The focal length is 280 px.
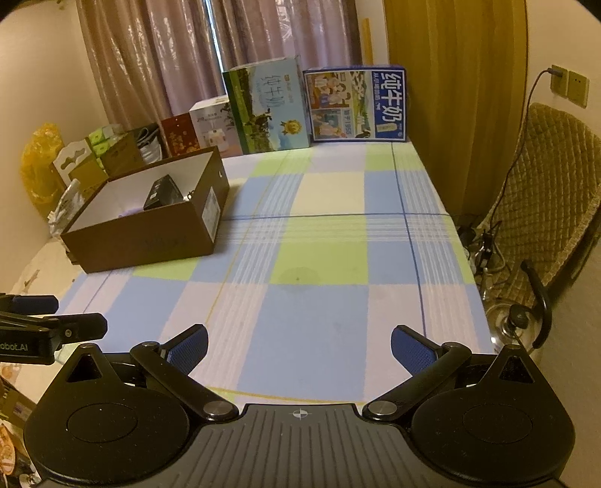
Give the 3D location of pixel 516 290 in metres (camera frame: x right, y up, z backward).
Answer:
(0.674, -0.093, -0.677)

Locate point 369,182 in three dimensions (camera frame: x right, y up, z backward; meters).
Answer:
(0.155, 0.171, -0.588)

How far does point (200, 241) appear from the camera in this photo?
18.42 inches

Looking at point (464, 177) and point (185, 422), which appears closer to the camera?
point (185, 422)

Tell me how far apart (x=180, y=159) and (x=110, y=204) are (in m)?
0.240

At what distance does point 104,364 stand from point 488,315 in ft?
1.990

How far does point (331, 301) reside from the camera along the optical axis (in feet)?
1.243

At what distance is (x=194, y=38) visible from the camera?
118.5 cm

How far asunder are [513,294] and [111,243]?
1.049m

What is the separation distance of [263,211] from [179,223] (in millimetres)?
183

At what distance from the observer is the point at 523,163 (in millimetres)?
635

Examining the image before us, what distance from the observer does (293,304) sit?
0.384m

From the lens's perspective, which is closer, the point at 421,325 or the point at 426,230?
the point at 421,325

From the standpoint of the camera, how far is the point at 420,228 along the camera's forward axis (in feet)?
1.508

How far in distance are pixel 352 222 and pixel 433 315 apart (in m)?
0.231

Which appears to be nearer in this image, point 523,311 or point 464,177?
point 523,311

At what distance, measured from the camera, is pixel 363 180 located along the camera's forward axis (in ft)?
1.953

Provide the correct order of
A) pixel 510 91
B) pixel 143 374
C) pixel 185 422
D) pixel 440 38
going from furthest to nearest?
1. pixel 510 91
2. pixel 440 38
3. pixel 143 374
4. pixel 185 422

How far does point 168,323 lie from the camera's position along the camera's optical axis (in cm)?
38.6

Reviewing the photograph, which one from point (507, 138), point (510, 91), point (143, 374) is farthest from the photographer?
point (507, 138)

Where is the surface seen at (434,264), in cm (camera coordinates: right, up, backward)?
(20.6, -0.6, -39.6)

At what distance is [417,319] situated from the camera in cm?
33.3

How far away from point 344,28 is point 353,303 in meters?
1.519
